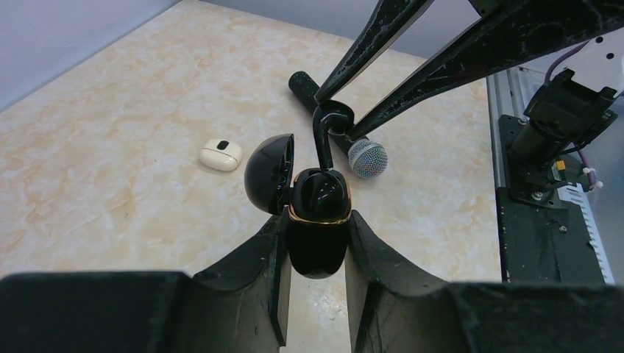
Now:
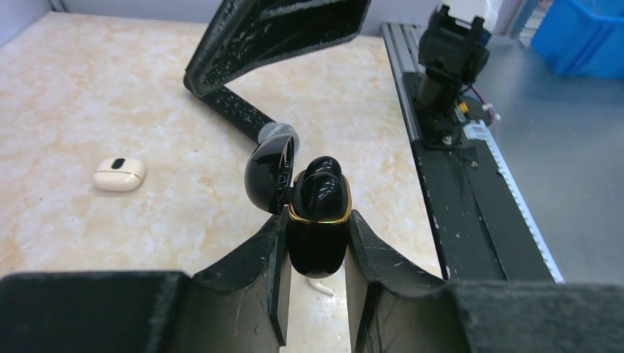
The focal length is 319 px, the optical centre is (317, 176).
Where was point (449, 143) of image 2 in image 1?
[538, 199]
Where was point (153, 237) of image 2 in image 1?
[239, 218]
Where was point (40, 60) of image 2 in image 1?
[173, 39]
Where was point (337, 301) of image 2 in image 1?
hidden
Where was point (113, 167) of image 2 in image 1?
[218, 147]
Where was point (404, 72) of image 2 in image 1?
[502, 115]
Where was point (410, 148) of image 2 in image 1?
[495, 194]
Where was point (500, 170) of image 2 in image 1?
[592, 242]
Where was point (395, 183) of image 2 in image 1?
[472, 226]
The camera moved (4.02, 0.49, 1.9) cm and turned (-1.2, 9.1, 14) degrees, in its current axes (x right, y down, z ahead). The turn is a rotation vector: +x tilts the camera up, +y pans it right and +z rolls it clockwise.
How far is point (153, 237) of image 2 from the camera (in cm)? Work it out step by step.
In image 1: (239, 218)
Lens distortion: small
Without the rotation = (239, 218) rotated by (1.2, -9.1, -14) degrees = (196, 238)
Parallax in x = 196 - 153 = 43 px
Pixels from centre = 196 - 317 = -121 px
Depth = (focal length * move right - pixels from centre * move ahead) / parallax = (319 * 4.02 - (-121) * 1.9) / 43 = (1282.38 - (-229.9)) / 43 = 1512.28 / 43 = 35.2 cm
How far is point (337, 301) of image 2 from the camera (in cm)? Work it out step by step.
In image 1: hidden, so can't triangulate
Depth by eye ≈ 31.5 cm
